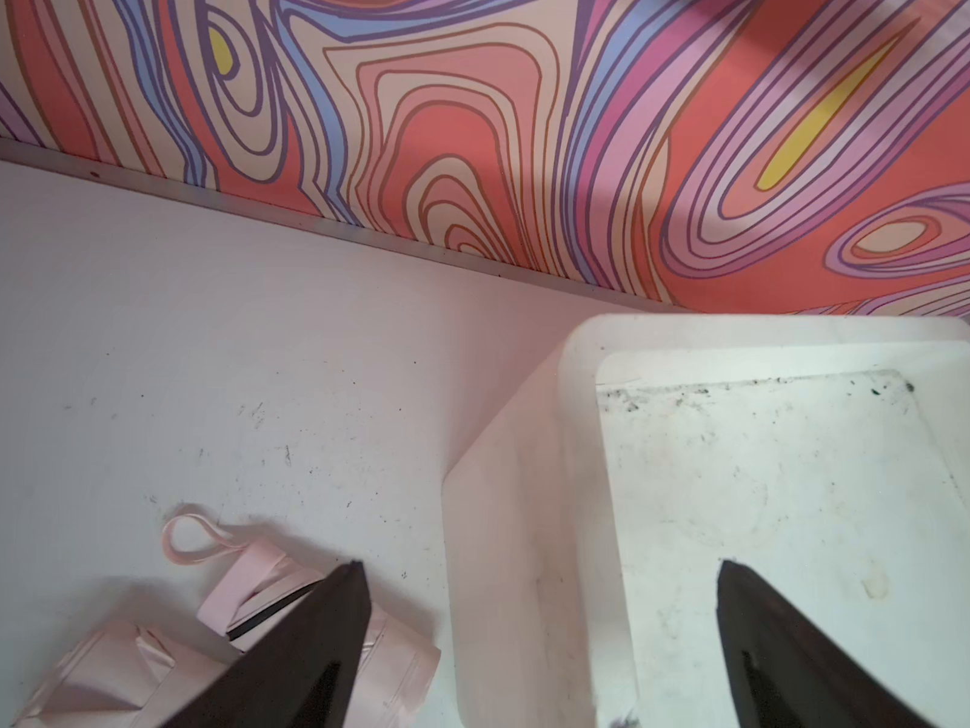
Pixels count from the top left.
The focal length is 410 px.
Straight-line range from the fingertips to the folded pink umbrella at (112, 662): 30.8 centimetres.
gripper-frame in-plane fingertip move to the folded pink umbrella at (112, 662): 24.8 centimetres left; 16.6 centimetres down.
